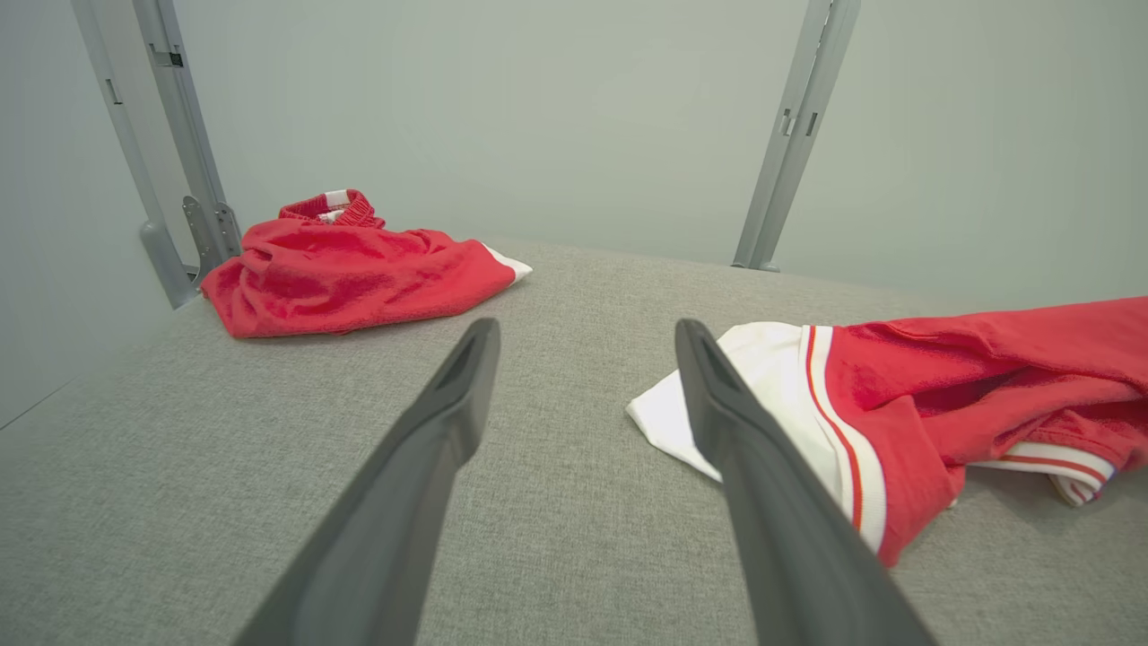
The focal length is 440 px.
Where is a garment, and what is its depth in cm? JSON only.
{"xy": [328, 274], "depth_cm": 28.2}
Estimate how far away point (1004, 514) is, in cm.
22.1
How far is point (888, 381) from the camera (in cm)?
24.3
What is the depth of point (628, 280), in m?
0.389
